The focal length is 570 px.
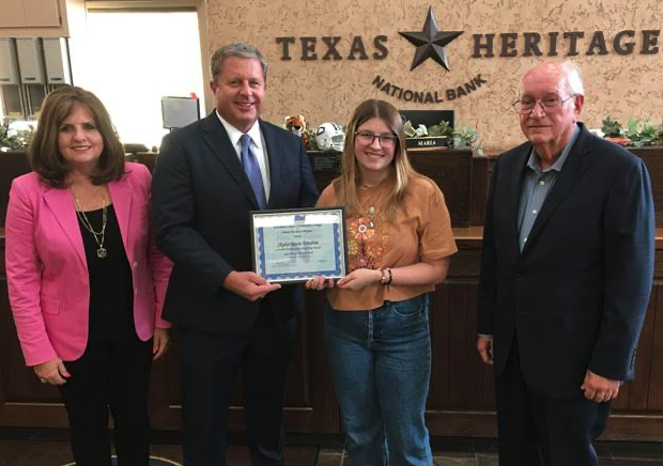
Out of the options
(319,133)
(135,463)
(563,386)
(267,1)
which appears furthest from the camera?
(267,1)

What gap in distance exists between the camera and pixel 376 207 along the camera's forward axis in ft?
5.24

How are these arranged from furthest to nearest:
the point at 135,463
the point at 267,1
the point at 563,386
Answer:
the point at 267,1, the point at 135,463, the point at 563,386

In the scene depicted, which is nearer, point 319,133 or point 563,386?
point 563,386

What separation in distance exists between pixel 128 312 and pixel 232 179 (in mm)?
505

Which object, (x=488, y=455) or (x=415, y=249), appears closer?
(x=415, y=249)

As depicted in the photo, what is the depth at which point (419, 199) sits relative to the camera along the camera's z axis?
1587 mm

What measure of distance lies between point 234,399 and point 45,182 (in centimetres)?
120

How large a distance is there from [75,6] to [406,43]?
7.11 feet

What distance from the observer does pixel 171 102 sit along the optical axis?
91.9 inches

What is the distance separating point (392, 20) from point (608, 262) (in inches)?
100

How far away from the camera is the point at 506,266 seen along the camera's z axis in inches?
59.5

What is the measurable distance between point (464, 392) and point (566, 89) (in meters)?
1.33

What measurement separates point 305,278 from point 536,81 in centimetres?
79

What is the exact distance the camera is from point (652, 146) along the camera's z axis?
83.7 inches

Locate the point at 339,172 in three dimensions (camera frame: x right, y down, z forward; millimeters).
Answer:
(30, -229, 2156)

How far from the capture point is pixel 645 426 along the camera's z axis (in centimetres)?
222

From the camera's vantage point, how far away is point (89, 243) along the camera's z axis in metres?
1.61

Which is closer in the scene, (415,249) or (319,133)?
(415,249)

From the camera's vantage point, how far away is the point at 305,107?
364 centimetres

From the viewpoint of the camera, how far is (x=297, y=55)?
3.57 m

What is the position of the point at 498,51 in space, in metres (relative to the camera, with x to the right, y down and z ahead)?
(1.02, -1.10, 3.46)

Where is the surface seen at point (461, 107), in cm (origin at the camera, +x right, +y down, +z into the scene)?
(81, -79, 356)
